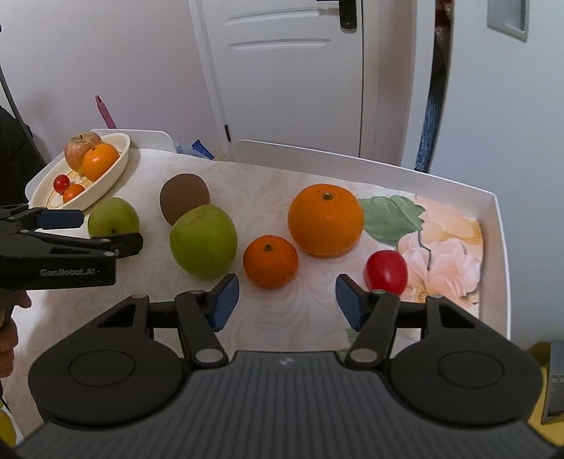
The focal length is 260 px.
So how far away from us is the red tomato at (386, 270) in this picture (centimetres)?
About 16.4 centimetres from the camera.
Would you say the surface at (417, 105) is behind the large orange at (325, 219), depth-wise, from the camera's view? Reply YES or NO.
YES
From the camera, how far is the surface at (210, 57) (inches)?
Roughly 44.8 inches from the viewpoint.
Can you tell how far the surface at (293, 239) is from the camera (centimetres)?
Roughly 21.8 centimetres.
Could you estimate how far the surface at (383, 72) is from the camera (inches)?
That's 34.4 inches.
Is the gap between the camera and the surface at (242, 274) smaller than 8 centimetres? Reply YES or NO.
NO
